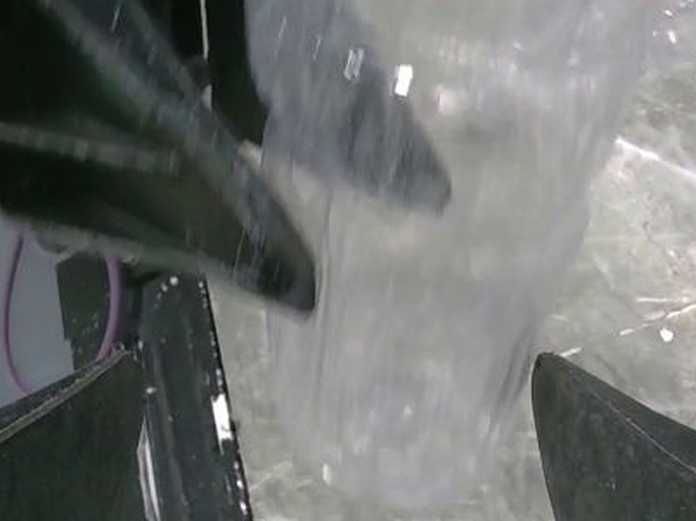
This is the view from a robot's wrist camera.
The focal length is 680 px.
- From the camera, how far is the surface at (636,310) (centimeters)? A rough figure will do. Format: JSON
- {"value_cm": 34}
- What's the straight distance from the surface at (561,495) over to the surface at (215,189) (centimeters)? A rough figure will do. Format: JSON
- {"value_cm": 9}
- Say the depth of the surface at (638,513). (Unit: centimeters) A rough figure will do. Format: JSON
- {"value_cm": 9}
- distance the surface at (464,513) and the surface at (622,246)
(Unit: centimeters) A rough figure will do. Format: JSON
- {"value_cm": 16}
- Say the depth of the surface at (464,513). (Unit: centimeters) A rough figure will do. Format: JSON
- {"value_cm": 35}
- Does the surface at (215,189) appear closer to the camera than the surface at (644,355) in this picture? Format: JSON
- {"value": true}
